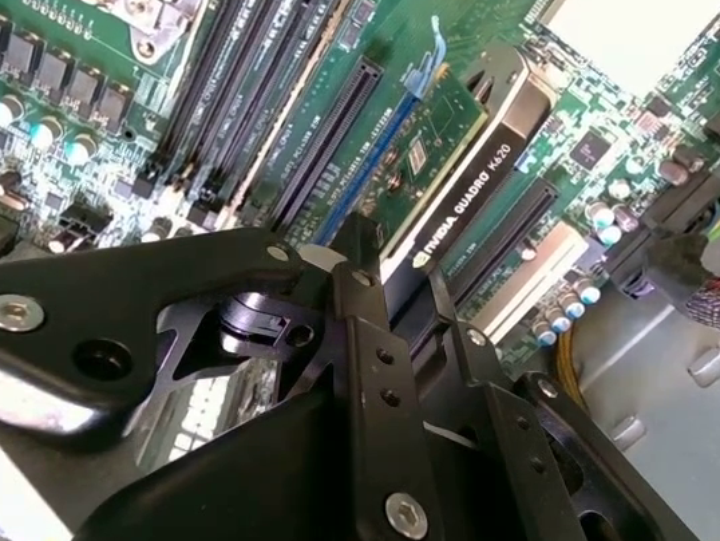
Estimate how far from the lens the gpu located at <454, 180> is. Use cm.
13.3 cm
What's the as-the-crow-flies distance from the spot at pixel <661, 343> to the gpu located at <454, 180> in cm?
12.4 cm
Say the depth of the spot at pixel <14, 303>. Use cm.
6.7 cm
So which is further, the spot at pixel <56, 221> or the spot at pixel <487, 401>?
the spot at pixel <56, 221>
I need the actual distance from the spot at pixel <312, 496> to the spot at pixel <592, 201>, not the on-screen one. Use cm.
18.1 cm
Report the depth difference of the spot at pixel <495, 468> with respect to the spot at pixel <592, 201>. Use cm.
-12.7 cm
